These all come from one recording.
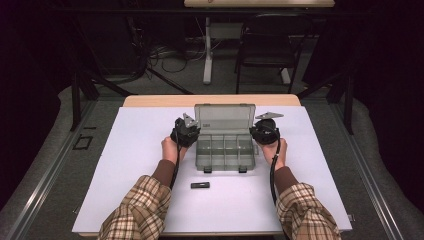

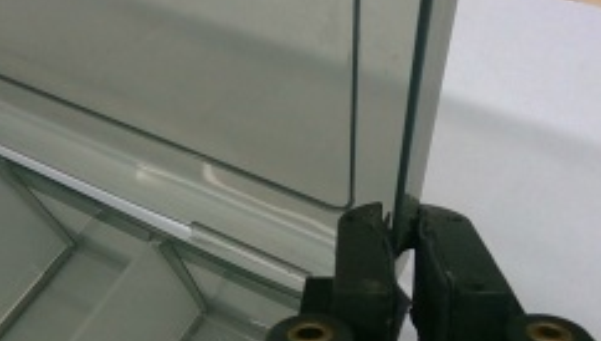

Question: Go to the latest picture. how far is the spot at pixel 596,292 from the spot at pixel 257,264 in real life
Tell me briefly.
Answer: roughly 105 millimeters

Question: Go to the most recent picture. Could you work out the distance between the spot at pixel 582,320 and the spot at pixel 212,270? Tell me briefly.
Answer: Roughly 102 millimeters.

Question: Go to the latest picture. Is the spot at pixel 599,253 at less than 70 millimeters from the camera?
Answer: No

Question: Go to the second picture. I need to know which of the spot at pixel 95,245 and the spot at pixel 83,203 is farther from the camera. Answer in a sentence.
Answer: The spot at pixel 95,245, it's more distant.

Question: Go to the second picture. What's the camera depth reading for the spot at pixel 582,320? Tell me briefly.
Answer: Somewhere near 140 millimeters.

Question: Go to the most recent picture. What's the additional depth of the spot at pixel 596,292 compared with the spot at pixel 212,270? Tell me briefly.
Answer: Around 26 millimeters, I think.

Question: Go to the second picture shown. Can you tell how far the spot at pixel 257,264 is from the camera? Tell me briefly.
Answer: About 100 millimeters from the camera.

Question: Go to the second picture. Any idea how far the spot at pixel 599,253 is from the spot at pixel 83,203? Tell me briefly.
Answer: Approximately 143 millimeters.

